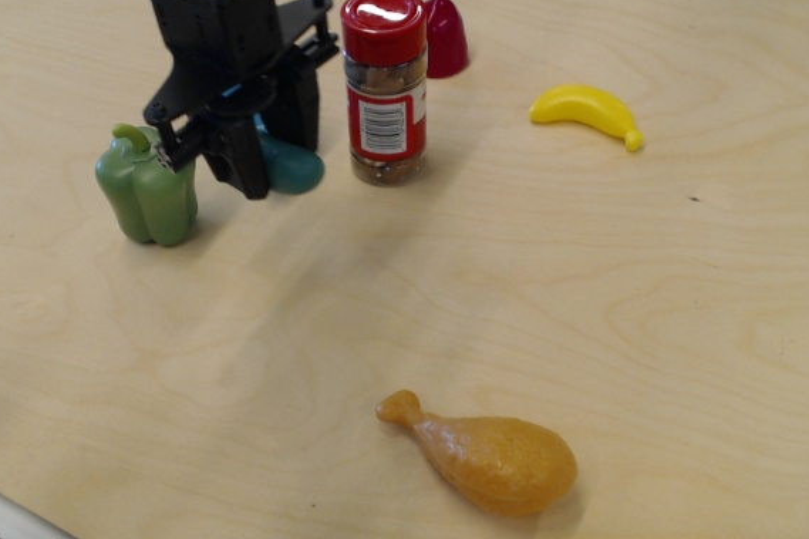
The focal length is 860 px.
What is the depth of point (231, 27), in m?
0.328
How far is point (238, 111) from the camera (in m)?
0.360
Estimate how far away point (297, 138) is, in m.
0.402
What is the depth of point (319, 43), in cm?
38.6
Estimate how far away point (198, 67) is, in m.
0.352
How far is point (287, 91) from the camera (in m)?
0.382
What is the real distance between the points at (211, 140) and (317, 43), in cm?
6.9
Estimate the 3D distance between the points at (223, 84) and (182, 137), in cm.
2.8
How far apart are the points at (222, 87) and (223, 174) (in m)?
0.062
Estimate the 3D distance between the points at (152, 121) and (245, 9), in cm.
5.6
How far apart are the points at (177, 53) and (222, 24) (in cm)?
4.1
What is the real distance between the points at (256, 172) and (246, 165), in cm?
0.9
